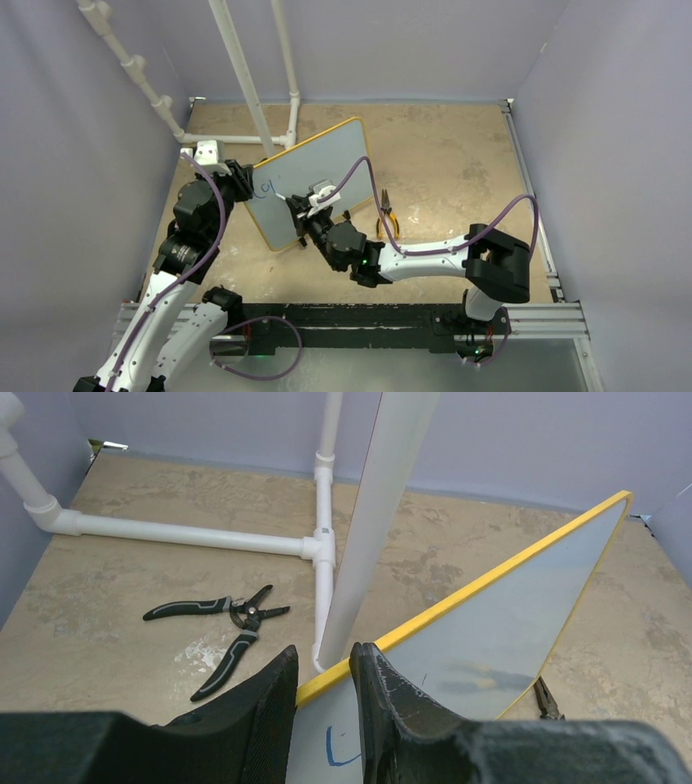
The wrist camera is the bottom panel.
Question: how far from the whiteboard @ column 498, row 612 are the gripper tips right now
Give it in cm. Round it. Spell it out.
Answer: thirteen centimetres

